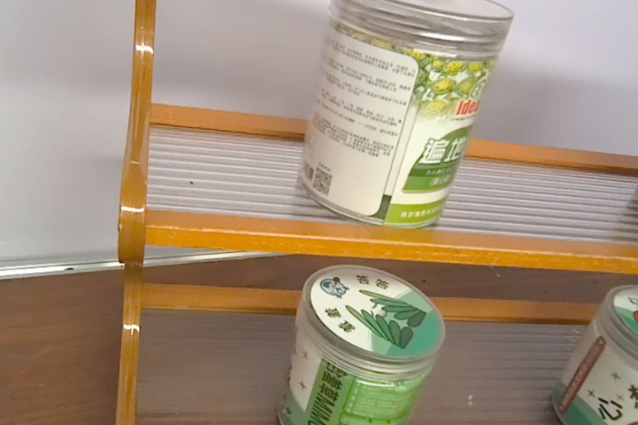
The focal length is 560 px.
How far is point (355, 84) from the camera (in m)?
0.26
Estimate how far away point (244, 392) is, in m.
0.38
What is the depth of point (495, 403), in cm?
40.2
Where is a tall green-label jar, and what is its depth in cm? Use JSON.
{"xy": [415, 39], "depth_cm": 24.1}
